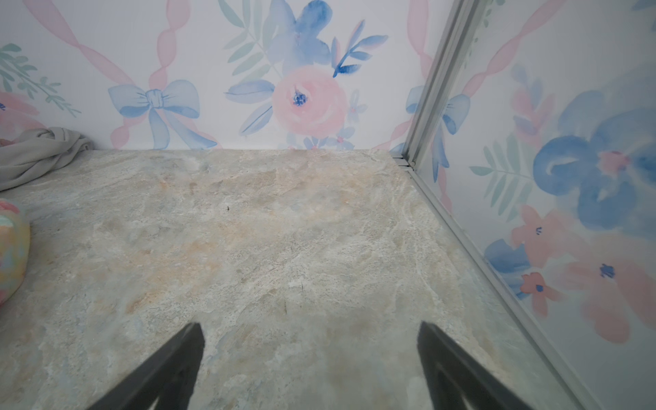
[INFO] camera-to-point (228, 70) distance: 38.9 cm
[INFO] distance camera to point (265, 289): 24.7 cm
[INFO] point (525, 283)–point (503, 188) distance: 12.2 cm
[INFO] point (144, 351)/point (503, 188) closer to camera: Point (144, 351)
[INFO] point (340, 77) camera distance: 41.8 cm
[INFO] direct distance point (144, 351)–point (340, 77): 44.7 cm
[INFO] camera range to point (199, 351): 9.0 cm
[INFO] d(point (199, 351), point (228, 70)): 41.2 cm
